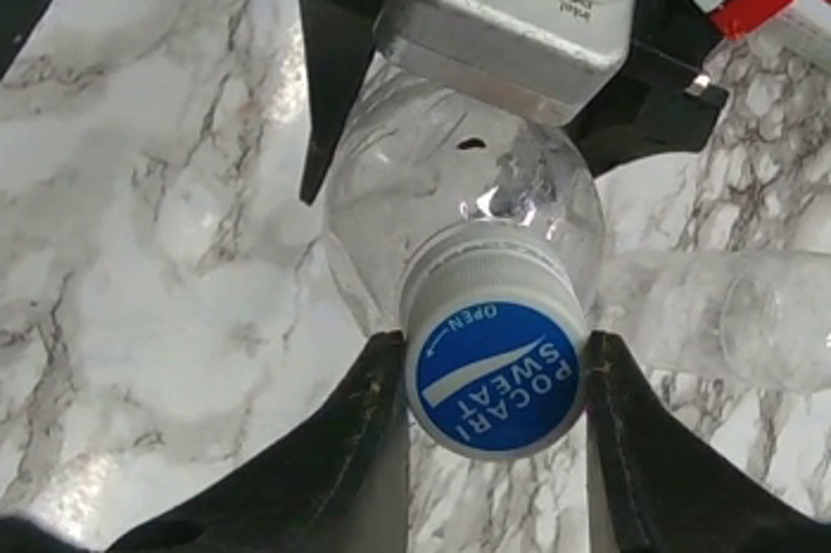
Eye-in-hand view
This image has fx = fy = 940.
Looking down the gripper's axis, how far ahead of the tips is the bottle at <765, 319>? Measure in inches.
5.8 inches.
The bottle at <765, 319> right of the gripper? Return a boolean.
True
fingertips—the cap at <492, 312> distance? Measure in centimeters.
1.6 centimeters.
